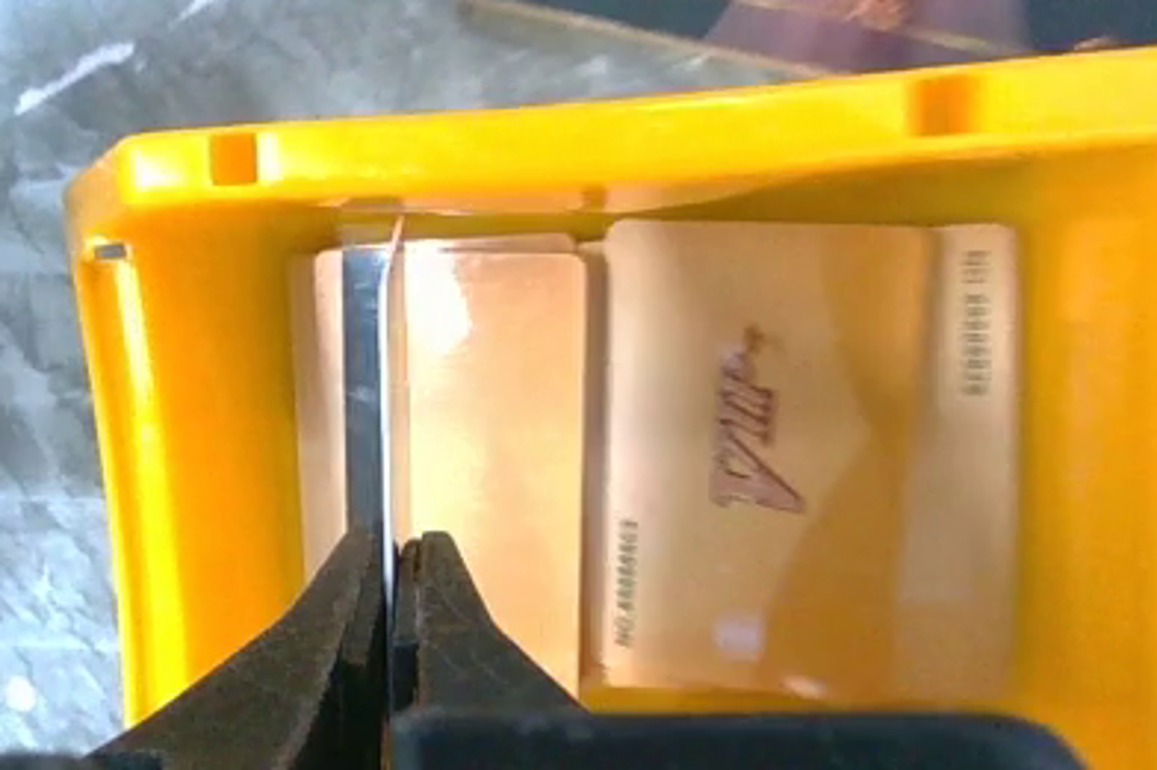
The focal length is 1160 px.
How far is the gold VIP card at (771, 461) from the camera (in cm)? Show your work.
Real size ≈ 7.0 cm
Endpoints: (606, 459), (1013, 466)
Apparent size = sqrt((1013 - 606)^2 + (466 - 459)^2) = 407 px
Distance = focal length * real size / apparent size = 1160 * 7.0 / 407 = 20.0 cm
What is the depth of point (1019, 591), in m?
0.20
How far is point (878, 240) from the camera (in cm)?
19.6
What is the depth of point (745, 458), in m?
0.21
